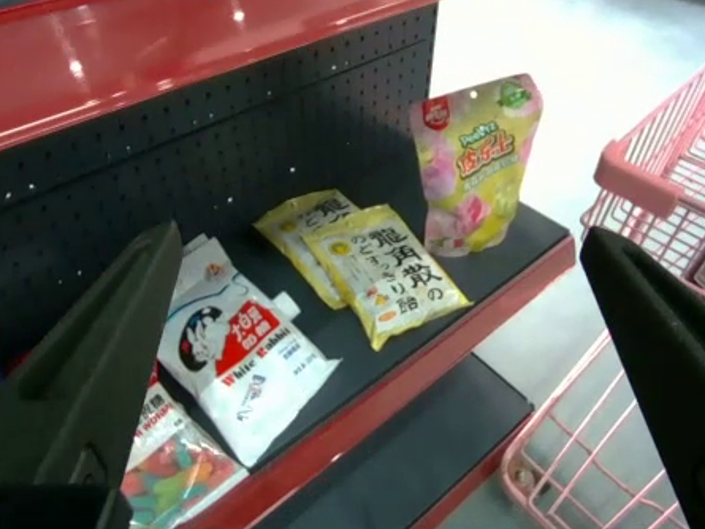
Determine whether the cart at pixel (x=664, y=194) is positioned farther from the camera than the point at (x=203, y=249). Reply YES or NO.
NO
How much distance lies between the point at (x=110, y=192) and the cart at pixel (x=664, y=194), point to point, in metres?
~0.53 m
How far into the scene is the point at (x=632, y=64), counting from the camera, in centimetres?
Roughly 226 cm.
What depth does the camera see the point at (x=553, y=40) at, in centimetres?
Close to 239 cm.
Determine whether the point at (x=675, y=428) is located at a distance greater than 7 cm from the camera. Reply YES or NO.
YES
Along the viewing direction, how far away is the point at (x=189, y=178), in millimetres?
I'd estimate 615 mm.
